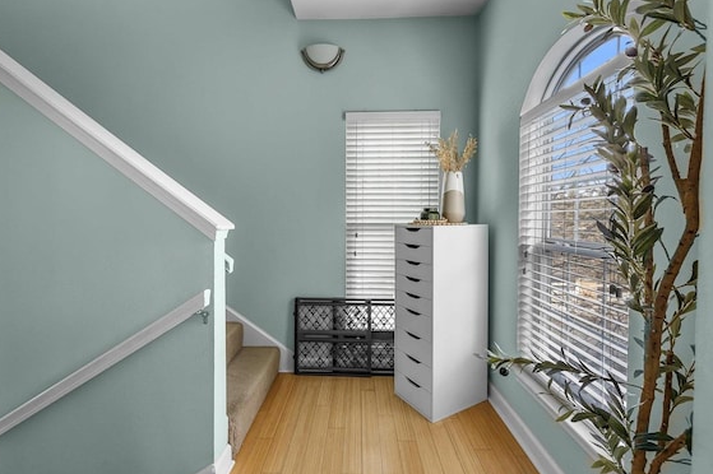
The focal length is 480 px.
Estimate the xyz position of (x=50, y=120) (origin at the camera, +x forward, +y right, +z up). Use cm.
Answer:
(209, -136, 52)

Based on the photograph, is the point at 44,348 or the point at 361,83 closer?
the point at 44,348

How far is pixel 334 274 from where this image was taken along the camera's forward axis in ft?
12.2

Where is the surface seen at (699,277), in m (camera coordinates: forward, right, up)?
(0.85, 0.60, -0.07)

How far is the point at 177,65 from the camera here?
3628 mm

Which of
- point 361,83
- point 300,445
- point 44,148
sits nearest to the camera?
point 44,148

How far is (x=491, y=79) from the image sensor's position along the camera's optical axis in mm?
3210

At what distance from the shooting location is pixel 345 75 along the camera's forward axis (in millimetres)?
3610

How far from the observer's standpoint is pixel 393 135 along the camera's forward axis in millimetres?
3652

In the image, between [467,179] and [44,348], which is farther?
[467,179]

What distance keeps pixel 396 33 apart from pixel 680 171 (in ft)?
8.99

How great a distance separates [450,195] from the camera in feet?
10.0

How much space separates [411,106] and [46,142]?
95.8 inches

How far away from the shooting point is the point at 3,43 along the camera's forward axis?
3686 millimetres

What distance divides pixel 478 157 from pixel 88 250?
104 inches

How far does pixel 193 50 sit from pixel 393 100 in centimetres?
159

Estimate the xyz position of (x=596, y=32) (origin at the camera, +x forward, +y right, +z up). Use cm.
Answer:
(197, 99, 85)

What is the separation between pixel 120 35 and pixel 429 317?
3.15 m

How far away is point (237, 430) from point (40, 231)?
1.36 m

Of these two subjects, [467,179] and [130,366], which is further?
[467,179]

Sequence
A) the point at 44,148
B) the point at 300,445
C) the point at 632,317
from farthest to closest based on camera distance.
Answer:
the point at 300,445, the point at 44,148, the point at 632,317

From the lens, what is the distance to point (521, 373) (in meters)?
2.59

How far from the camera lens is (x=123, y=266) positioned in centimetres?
215
